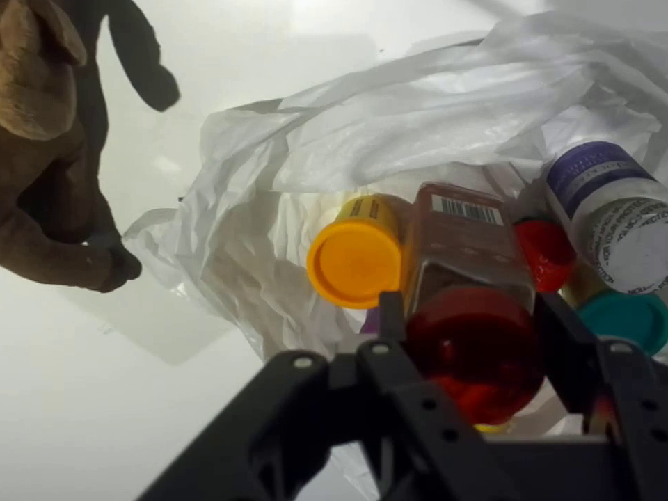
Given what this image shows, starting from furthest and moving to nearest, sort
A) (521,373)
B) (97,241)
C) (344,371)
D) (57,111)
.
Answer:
1. (97,241)
2. (57,111)
3. (521,373)
4. (344,371)

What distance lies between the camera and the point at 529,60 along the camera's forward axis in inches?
8.17

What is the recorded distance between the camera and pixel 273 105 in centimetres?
28.5

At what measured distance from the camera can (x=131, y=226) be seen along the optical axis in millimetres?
339

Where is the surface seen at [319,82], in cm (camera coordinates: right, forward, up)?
(-0.7, 27.5, 9.0)

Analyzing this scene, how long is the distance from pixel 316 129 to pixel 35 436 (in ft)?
1.370

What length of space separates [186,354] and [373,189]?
0.672ft

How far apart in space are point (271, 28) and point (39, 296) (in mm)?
263

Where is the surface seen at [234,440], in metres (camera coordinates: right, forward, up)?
(-0.018, 0.095, -0.035)

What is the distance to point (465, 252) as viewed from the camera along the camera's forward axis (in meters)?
0.175

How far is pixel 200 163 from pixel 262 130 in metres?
0.081

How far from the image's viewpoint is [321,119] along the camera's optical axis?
23.8cm

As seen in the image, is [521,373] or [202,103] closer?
[521,373]

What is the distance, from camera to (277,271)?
0.967 feet

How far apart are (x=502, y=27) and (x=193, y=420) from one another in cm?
37.8

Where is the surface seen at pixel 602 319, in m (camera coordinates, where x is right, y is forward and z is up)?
(0.140, 0.255, -0.036)

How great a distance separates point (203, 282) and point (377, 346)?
0.160m

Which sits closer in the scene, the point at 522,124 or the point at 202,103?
the point at 522,124

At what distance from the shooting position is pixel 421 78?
21.9 centimetres

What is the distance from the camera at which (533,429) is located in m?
0.295

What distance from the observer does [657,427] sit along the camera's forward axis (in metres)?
0.086

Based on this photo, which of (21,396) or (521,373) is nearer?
(521,373)

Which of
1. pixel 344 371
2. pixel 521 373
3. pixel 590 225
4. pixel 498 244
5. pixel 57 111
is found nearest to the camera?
pixel 344 371
